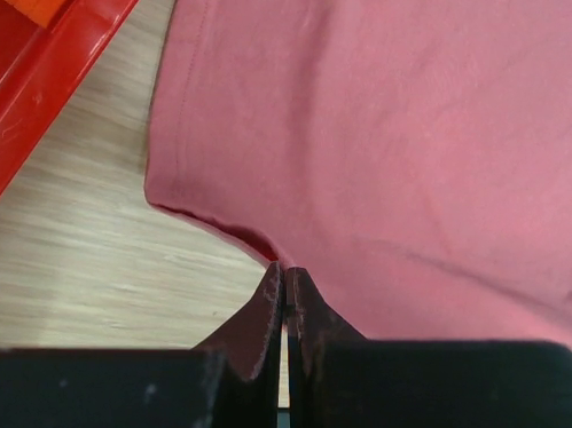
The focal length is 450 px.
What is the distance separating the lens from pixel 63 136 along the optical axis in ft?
0.71

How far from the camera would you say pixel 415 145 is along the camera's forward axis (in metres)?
0.30

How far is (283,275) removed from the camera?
0.13m

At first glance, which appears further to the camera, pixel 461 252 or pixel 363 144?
pixel 461 252

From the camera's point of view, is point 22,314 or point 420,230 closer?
point 22,314

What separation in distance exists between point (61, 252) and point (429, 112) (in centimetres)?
23.7

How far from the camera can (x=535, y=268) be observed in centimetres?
40.1

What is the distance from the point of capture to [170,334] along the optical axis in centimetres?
27.3

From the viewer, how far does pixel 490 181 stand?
1.120ft

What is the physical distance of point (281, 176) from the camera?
269mm

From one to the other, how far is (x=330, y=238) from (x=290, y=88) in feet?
0.33

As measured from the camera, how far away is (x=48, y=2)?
7.47 inches

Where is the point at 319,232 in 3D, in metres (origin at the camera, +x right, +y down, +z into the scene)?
(0.022, 0.012, 0.293)

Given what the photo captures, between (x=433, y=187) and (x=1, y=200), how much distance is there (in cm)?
26.3

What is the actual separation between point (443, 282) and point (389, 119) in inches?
5.82

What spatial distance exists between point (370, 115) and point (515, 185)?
6.10 inches

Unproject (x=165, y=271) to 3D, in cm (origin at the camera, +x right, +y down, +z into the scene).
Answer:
(-6.9, 3.3, 25.9)

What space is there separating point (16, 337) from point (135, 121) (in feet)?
0.42

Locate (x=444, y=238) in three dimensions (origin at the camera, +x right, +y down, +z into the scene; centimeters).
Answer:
(12.1, 1.9, 34.1)

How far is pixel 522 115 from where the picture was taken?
332mm

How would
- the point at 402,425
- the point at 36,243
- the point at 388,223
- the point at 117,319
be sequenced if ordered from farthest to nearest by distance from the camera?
the point at 388,223, the point at 117,319, the point at 36,243, the point at 402,425

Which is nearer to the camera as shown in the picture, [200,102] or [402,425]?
[402,425]

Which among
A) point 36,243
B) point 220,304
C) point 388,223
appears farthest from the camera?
point 388,223
